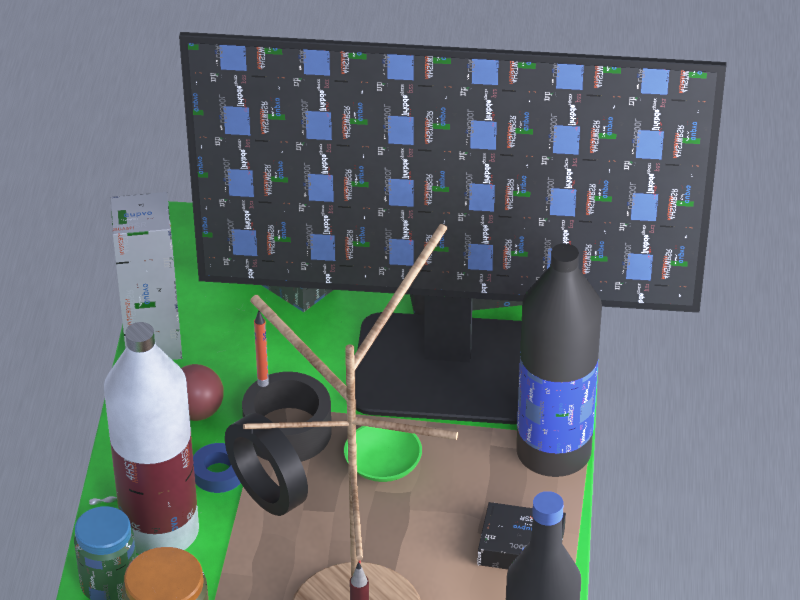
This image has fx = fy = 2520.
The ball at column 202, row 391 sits 294 cm from the camera.
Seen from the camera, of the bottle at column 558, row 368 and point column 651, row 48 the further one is point column 651, row 48.
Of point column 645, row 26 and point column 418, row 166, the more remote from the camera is point column 645, row 26.
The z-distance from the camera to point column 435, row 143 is 279 cm.
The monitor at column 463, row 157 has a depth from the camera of 280 cm.
